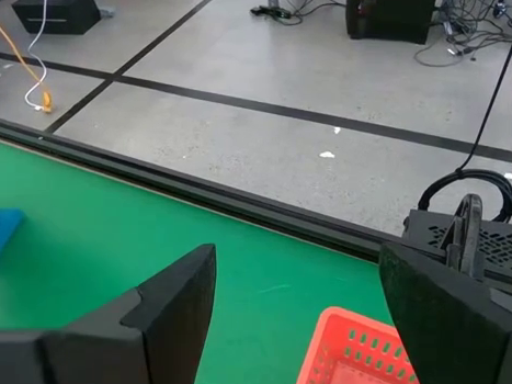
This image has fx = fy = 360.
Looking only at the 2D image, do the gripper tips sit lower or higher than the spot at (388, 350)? higher
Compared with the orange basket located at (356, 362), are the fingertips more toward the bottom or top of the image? top
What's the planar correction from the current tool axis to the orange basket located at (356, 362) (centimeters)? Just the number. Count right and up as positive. 5.1, -12.9
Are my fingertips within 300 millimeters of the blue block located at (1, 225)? no
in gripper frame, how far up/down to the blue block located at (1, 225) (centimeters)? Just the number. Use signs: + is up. -10.0
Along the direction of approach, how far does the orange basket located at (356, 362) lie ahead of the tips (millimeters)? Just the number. 84
